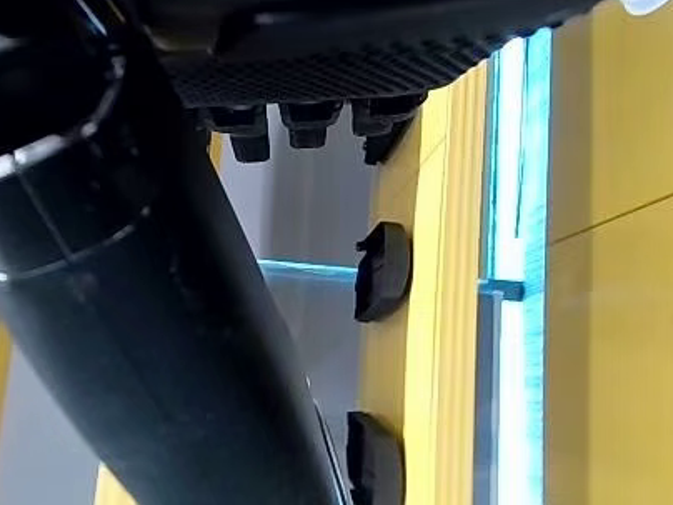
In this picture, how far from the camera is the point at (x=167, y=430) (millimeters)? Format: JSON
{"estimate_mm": 65}
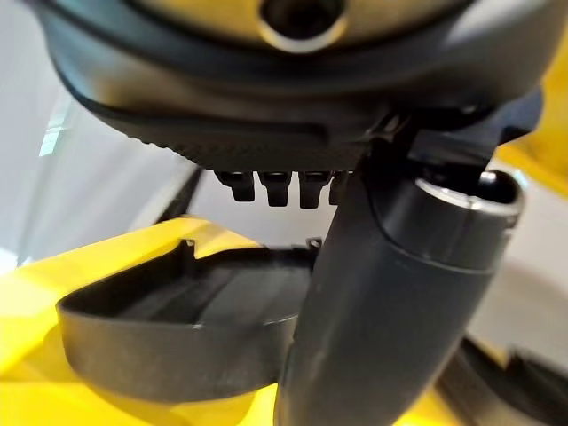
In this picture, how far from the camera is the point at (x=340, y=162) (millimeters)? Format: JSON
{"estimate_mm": 80}
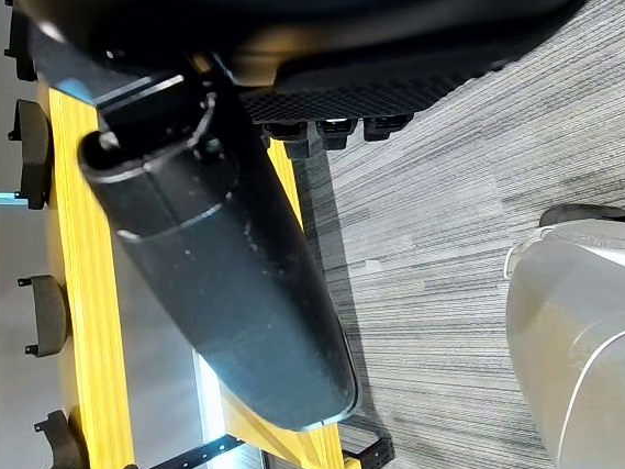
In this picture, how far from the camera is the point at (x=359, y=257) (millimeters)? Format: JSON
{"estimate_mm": 856}
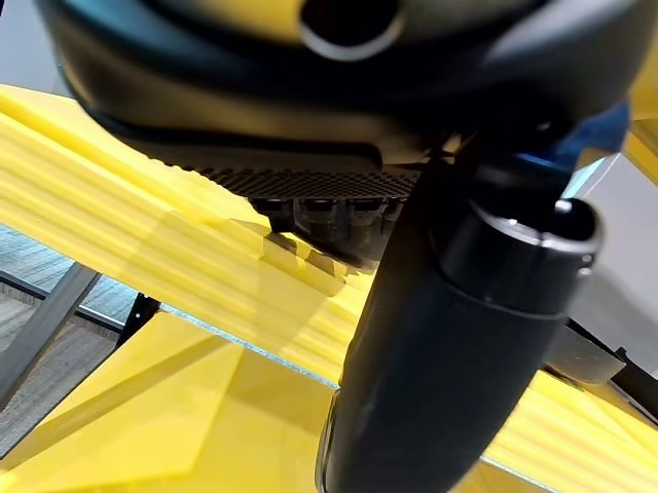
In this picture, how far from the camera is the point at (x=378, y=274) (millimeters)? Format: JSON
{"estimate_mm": 78}
